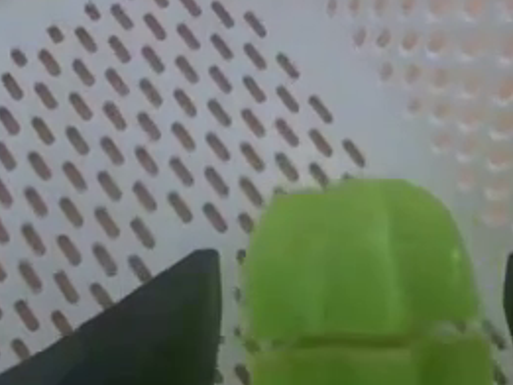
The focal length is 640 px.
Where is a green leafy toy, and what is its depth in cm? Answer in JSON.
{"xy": [374, 384], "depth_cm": 12.1}
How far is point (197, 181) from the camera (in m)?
0.16
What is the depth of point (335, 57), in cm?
17.0
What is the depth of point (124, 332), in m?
0.07
